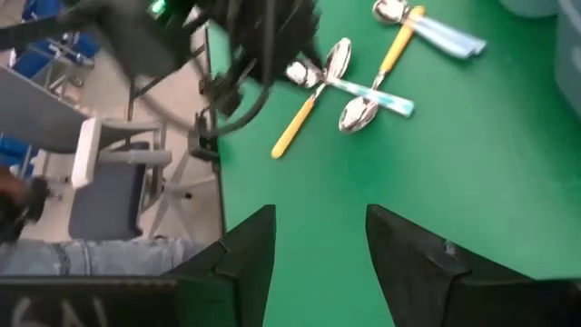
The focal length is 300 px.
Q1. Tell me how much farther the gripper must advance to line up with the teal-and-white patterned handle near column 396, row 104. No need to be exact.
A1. about 261 millimeters

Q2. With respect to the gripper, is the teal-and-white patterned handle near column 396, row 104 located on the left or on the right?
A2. right

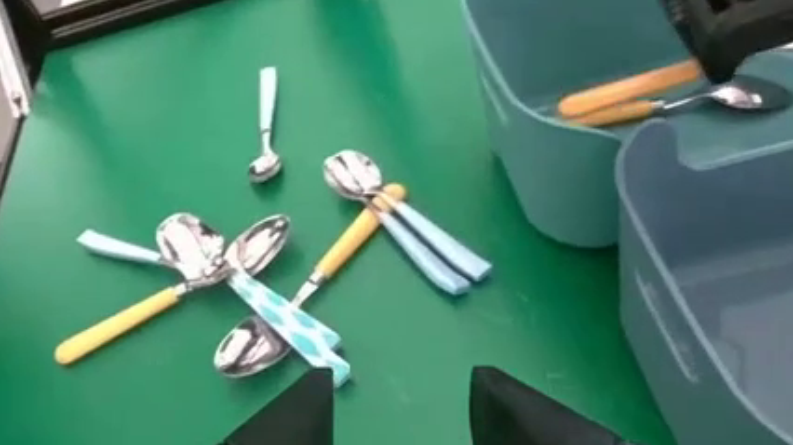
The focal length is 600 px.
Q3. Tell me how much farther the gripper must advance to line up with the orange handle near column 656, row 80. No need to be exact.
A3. about 357 millimeters

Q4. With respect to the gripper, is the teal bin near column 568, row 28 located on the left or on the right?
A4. right

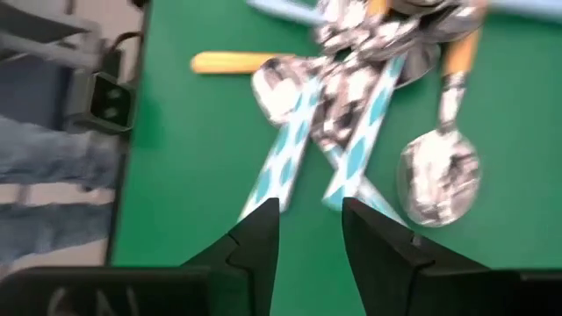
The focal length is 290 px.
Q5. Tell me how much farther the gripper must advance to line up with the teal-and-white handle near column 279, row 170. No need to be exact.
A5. about 88 millimeters

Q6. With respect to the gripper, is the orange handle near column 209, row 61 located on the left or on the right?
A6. left

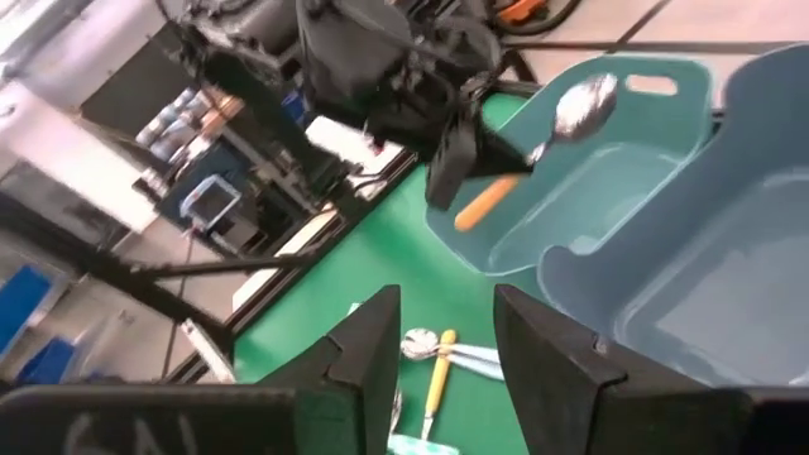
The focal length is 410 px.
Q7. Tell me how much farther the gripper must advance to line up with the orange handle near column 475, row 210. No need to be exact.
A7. about 290 millimeters

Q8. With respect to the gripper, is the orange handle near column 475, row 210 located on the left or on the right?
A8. right

